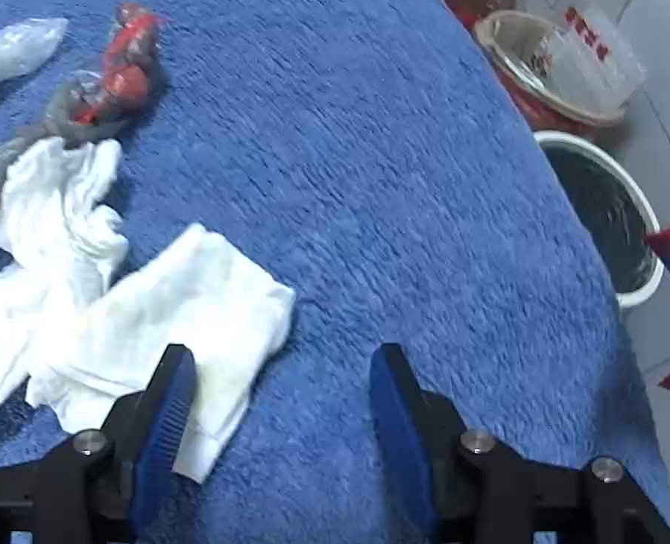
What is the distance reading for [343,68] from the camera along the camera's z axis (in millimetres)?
210

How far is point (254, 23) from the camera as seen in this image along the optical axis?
218mm

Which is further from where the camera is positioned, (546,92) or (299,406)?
(546,92)

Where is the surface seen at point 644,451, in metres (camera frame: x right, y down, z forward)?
(0.126, 0.074, 0.143)

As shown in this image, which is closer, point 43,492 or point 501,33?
point 43,492

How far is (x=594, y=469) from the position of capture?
0.237ft

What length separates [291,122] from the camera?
0.613 feet

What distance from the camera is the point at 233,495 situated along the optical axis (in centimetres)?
11.9

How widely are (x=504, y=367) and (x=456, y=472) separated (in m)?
0.08

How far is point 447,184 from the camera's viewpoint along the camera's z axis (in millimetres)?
185

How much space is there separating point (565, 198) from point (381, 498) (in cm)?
15.5

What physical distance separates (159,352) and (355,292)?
68 millimetres

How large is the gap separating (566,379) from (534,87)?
0.54 m

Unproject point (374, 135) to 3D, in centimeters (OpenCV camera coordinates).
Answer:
(1.8, -5.8, 19.1)

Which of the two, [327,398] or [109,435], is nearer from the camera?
[109,435]

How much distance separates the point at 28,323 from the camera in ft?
0.38

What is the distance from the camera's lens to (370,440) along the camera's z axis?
0.13 m

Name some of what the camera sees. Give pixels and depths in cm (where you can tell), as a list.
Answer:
- red-and-clear wrapper (112, 90)
- white tissues (112, 320): 11.9 cm
- blue towel-covered table (364, 149): 18.6 cm
